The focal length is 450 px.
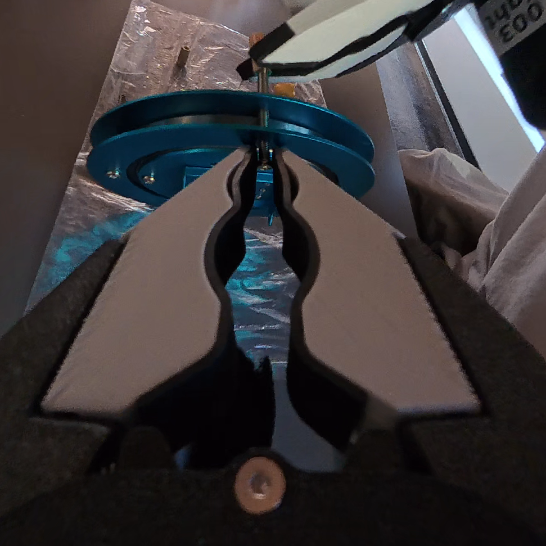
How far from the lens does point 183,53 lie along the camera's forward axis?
307mm

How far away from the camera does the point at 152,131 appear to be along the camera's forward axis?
0.139 metres

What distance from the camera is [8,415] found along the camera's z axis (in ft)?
0.219

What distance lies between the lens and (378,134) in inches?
15.50

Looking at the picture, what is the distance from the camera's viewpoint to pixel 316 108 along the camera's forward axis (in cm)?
14.2

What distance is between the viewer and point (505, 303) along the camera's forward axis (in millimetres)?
382

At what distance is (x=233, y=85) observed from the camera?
0.328 meters

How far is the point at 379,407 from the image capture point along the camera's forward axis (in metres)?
0.069
